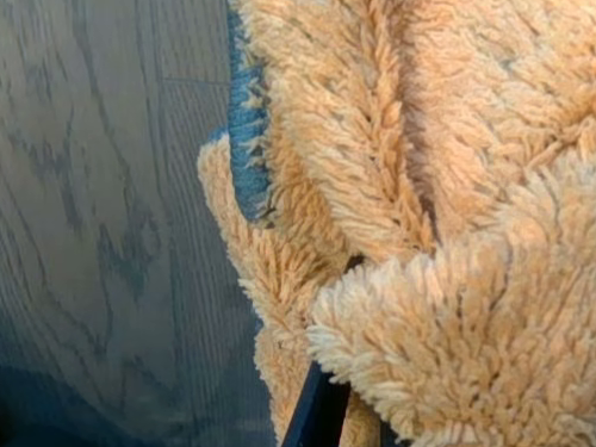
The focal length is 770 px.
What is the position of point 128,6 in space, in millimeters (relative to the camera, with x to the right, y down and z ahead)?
(-82, -106, 404)

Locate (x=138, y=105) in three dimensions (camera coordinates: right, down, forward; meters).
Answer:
(-0.081, -0.061, 0.423)

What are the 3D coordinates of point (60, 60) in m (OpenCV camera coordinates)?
(-0.120, -0.083, 0.423)

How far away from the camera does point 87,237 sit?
0.453 meters

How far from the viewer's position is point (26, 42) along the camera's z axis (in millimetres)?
422

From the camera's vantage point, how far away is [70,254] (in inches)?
18.05

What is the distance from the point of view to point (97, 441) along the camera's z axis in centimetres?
50.9

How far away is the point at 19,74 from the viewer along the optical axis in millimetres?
430

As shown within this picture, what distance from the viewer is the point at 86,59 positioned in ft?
1.376

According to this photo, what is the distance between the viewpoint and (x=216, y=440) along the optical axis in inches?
19.11

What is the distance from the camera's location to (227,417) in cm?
47.6

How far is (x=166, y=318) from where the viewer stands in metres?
0.457
